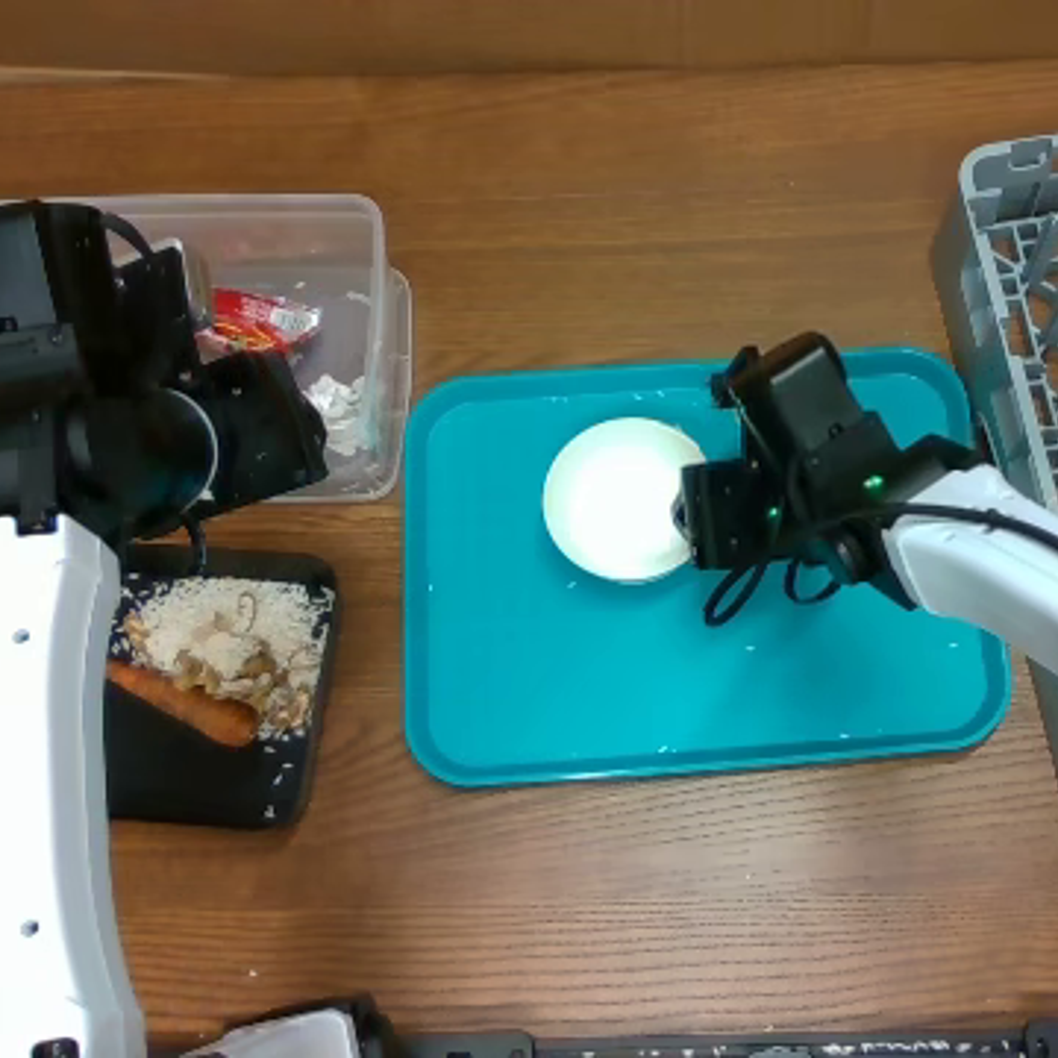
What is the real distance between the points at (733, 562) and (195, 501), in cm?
32.8
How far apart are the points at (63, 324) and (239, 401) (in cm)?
12.3
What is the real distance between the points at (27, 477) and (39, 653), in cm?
6.1
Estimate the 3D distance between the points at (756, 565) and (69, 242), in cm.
43.5
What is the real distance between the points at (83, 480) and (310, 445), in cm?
18.3
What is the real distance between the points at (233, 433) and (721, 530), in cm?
30.4
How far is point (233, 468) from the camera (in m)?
0.631
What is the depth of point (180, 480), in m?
0.585
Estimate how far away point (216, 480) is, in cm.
61.8
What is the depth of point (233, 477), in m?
0.633
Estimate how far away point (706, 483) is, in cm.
81.7
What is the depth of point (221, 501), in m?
0.635
